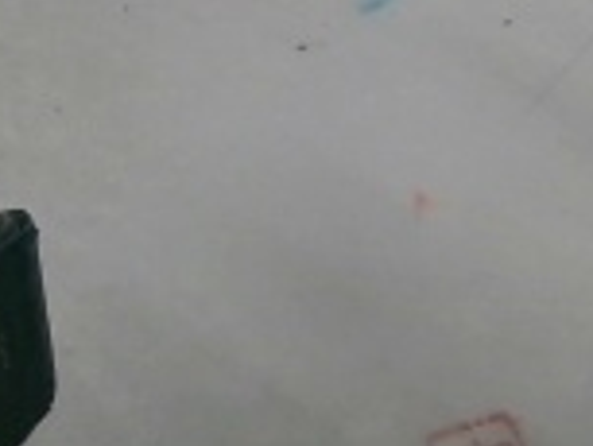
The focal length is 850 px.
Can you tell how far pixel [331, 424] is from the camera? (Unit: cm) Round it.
13 cm

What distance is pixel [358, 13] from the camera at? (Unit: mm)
185 mm

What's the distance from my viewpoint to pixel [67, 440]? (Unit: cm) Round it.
13 cm

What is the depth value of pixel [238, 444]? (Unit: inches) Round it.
5 in

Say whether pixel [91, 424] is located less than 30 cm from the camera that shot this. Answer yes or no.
Yes

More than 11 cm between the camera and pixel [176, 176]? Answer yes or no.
Yes

